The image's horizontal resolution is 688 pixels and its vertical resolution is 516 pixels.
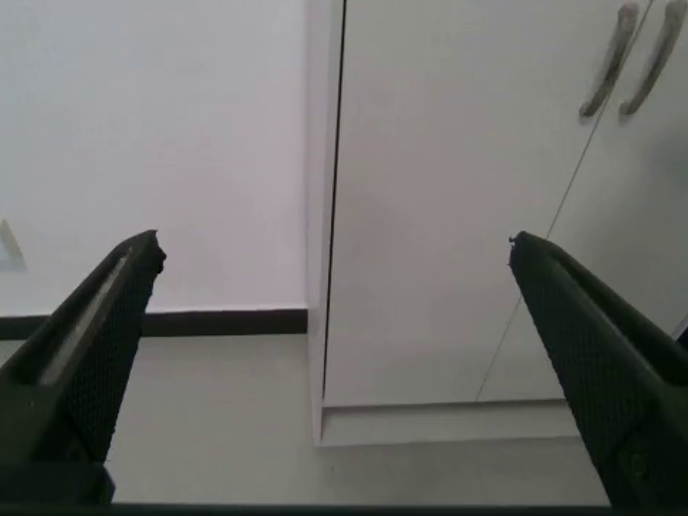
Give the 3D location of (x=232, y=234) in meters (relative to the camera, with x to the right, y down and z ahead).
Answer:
(-0.188, -0.040, 0.761)

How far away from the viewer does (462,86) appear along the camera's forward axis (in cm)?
40.0

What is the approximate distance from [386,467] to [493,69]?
0.629 metres

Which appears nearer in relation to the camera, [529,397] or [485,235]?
[485,235]

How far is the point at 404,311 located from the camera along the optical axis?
57.5cm

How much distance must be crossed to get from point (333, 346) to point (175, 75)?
1.361 ft

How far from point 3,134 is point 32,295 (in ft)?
1.028

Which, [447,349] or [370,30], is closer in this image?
[370,30]

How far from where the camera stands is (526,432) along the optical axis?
852mm

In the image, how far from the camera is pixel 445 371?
2.222ft

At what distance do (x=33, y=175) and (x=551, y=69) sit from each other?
0.685 metres

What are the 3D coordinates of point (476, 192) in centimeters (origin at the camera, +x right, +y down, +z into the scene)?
(12.9, -6.4, 47.2)

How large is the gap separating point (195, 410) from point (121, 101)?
519 mm

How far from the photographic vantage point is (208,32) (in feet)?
1.883

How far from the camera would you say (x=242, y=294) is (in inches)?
33.38

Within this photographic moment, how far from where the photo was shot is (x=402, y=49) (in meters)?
0.370

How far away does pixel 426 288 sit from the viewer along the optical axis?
553 mm

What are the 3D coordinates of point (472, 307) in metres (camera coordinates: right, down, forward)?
(0.155, 0.061, 0.586)

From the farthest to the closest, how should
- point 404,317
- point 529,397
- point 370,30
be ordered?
point 529,397 > point 404,317 > point 370,30

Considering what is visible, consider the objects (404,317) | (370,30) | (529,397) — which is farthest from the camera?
(529,397)

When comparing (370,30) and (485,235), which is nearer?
(370,30)

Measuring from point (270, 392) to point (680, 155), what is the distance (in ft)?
2.209

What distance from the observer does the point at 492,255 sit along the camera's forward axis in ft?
1.743
